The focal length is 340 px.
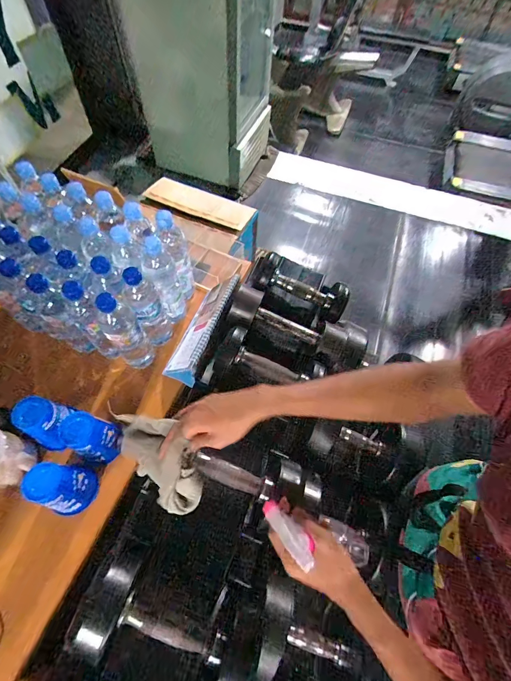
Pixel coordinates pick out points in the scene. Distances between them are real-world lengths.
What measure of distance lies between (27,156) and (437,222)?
97.84 inches

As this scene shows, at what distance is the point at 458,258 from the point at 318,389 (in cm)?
188.9

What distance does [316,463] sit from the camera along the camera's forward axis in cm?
79.0

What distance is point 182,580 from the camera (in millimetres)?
508

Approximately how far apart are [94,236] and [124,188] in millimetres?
1905

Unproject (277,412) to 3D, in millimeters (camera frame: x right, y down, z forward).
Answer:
(29, 96, 443)

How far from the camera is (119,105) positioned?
5.785 feet

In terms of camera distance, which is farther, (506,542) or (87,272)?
(87,272)

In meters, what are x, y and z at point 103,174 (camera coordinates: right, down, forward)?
(-0.995, -1.084, 2.193)

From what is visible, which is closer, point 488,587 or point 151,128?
point 488,587

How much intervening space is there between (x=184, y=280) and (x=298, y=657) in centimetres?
78.9

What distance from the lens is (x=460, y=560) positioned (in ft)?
1.332

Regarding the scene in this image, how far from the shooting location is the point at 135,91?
5.445 feet

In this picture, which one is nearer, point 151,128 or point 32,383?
point 32,383

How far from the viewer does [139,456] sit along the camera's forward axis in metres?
0.477

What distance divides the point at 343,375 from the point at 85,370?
22.71 inches

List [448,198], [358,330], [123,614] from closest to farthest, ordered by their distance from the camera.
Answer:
[123,614], [358,330], [448,198]

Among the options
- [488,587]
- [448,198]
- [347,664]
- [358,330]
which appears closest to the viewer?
[488,587]

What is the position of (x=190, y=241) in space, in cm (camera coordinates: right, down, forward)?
(-17.8, -26.9, 91.3)

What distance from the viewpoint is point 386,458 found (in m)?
0.780

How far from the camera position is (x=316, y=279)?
2.597 ft

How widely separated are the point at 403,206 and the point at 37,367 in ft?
6.894

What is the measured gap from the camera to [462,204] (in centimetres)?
201.8
